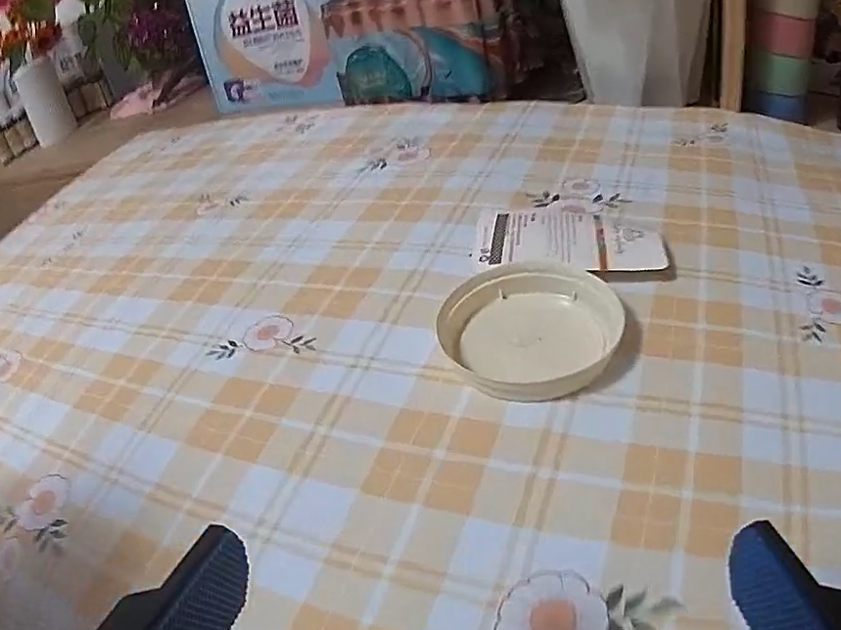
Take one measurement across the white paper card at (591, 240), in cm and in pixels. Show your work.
Physical size ≈ 11.1 cm
Opposite edges: (477, 236), (664, 244)
Size in the image = √((664 - 477)² + (244 - 236)²) = 187 px
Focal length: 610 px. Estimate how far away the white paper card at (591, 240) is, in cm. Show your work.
Depth = focal length · physical size / size in the image = 610 · 11.1 / 187 = 36.2 cm
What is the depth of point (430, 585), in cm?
21.5
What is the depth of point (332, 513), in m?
0.24
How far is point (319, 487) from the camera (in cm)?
25.2
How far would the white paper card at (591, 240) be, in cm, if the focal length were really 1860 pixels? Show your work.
Depth = focal length · physical size / size in the image = 1860 · 11.1 / 187 = 110.4 cm
